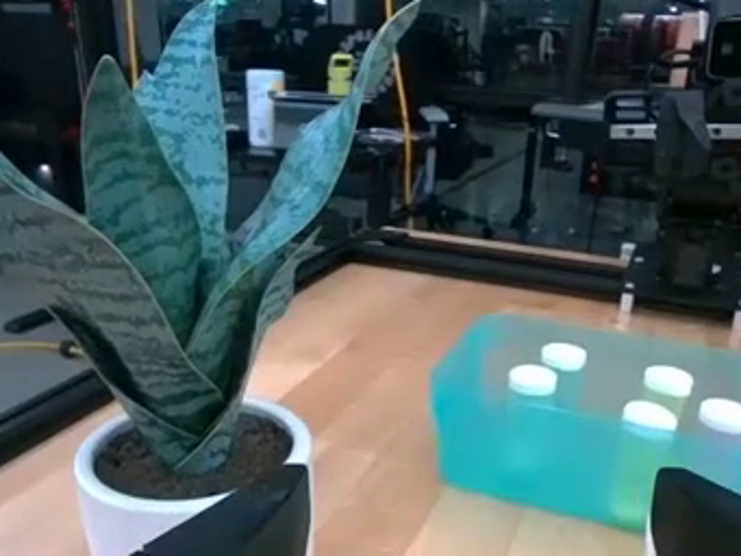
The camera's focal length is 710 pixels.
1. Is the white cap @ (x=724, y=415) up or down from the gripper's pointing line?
down
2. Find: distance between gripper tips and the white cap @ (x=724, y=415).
31.7 cm
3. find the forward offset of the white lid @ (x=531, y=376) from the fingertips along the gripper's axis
28.9 cm
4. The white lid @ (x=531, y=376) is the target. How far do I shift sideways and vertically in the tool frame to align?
5.3 cm to the right, 8.1 cm down
